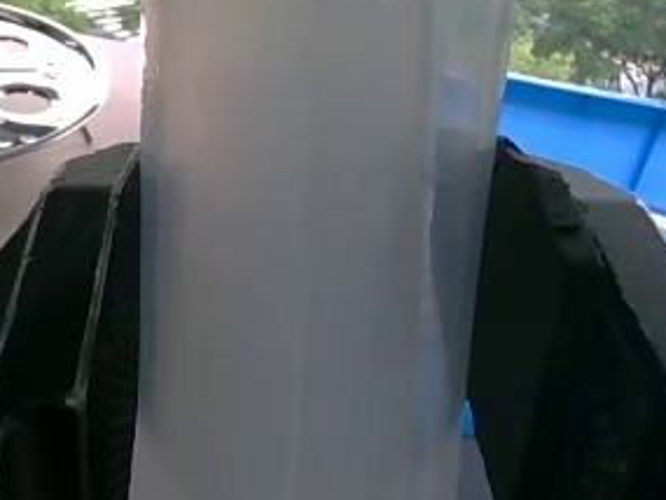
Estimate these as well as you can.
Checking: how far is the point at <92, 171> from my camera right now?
~84 mm

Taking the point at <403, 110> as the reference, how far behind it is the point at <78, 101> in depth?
~323 mm

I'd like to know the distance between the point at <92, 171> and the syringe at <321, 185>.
~22 mm

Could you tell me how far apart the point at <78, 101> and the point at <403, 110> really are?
~349 mm

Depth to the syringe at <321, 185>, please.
~81 mm

